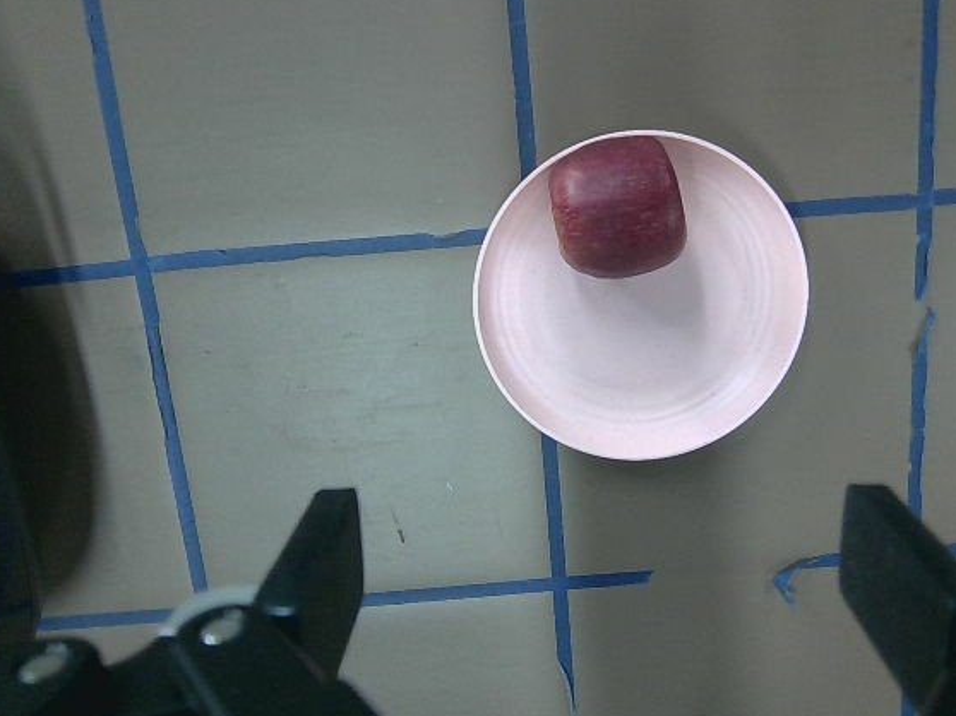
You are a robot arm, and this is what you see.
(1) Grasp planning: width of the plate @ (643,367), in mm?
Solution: about 194 mm
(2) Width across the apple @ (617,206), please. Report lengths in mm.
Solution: about 65 mm
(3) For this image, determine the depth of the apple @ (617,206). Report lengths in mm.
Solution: about 400 mm
